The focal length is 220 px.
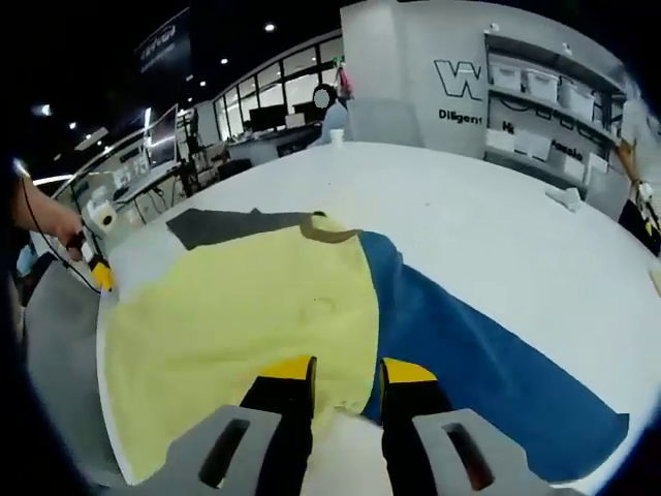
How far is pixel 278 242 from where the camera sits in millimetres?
301

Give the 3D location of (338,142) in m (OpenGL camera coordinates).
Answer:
(-0.018, 0.538, -0.899)

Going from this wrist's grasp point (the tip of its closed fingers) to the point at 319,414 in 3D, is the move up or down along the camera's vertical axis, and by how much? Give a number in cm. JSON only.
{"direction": "down", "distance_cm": 5.4}

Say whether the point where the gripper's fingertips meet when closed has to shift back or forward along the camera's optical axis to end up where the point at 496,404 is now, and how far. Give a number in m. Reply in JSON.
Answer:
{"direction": "back", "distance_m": 0.020}

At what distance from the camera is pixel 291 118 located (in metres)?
2.23

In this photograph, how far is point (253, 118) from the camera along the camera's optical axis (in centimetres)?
224.2

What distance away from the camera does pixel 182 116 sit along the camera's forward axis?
6.726 feet

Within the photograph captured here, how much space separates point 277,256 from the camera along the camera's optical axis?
10.74 inches

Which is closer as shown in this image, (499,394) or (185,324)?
(499,394)

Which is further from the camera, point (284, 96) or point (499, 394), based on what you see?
point (284, 96)

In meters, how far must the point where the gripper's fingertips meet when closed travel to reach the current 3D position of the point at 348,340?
0.04

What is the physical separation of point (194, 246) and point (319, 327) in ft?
0.97

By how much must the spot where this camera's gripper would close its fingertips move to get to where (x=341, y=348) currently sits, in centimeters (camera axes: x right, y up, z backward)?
(-1.2, -1.5, -3.5)

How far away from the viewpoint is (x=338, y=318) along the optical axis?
0.18 metres

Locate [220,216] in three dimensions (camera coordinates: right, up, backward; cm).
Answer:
(-26.2, 9.3, -41.3)

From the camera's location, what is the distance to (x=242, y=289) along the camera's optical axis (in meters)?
0.23

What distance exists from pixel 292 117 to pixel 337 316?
2.79 metres

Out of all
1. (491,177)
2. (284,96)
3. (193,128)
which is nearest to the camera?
(491,177)

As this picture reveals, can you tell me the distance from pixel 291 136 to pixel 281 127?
76.3cm

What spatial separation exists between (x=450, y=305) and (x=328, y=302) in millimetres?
118

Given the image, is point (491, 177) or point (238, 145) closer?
point (491, 177)

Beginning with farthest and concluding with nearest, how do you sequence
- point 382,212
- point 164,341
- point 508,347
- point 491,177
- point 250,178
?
1. point 250,178
2. point 491,177
3. point 382,212
4. point 164,341
5. point 508,347

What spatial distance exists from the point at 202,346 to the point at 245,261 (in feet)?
0.43

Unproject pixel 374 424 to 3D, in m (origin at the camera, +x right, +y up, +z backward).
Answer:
(0.022, -0.115, -0.120)

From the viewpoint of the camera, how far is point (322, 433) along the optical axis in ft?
0.38

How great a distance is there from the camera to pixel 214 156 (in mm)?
4038

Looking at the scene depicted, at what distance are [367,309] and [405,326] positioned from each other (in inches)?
1.48
